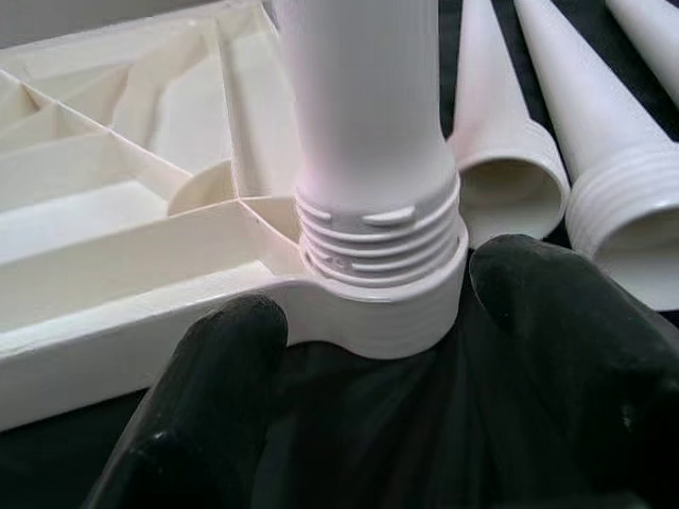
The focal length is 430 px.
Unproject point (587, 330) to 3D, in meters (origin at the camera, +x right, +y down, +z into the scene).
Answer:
(0.036, 0.012, 0.062)

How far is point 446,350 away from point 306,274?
50 mm

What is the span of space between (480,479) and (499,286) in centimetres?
5.5

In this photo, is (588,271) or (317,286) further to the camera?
(317,286)

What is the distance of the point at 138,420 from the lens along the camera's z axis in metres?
0.062

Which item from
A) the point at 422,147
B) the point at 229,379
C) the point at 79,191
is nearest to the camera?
the point at 229,379

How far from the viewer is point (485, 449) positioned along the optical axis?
113 mm

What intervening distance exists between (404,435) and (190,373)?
0.073m

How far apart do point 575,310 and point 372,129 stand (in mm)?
51

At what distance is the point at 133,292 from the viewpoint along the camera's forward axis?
15.0cm

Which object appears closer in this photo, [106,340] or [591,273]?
[591,273]

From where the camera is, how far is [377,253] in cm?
10.5

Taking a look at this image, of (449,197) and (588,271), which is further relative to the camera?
(449,197)

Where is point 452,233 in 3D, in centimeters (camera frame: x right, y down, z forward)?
(3.0, -0.4, 11.3)

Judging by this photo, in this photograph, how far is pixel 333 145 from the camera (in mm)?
95

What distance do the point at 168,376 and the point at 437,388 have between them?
0.271ft

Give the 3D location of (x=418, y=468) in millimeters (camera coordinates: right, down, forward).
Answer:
(20, 57, 112)

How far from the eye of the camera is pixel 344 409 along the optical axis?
12.4cm

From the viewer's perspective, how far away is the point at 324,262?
0.114 metres

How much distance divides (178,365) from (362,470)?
2.63 inches

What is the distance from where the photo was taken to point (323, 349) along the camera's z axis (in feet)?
0.447

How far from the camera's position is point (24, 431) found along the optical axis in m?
0.124

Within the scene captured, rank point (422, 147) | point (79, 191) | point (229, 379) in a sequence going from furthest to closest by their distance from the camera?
point (79, 191), point (422, 147), point (229, 379)
